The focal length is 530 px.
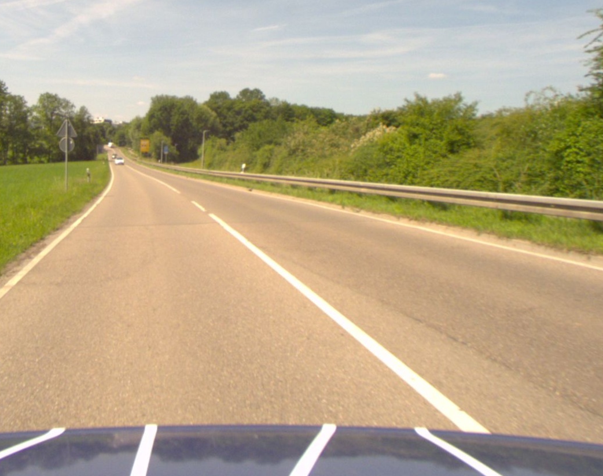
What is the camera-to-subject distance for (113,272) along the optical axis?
7445mm

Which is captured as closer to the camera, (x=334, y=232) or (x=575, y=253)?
(x=575, y=253)

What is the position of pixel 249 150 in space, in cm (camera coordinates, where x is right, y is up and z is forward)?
(-512, 791, 4800)

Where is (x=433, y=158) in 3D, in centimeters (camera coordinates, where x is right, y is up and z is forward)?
(450, 309, 2170)

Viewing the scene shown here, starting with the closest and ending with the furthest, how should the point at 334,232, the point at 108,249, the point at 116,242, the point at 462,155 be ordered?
the point at 108,249, the point at 116,242, the point at 334,232, the point at 462,155

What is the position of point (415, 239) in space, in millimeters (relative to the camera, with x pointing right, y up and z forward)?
(1923, 29, 11108)

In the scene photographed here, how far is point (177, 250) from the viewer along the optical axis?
9.04 meters

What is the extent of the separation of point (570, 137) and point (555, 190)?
59.4 inches

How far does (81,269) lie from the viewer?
7.56 m

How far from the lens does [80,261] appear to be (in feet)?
26.6

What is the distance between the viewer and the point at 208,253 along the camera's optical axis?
8844 millimetres

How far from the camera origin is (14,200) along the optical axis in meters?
17.1

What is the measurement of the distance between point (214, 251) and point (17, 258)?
329 centimetres

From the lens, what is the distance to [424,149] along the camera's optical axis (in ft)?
72.7

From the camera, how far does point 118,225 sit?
1240 cm

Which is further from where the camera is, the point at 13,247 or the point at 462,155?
the point at 462,155

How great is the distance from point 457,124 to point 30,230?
640 inches

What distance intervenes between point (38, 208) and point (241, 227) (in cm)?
663

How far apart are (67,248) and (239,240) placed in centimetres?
325

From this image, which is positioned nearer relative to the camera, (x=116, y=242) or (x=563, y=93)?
(x=116, y=242)

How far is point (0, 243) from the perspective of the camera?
28.0 feet

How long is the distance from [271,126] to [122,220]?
37.4 m

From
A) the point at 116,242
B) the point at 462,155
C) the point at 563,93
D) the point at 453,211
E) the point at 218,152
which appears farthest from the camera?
the point at 218,152
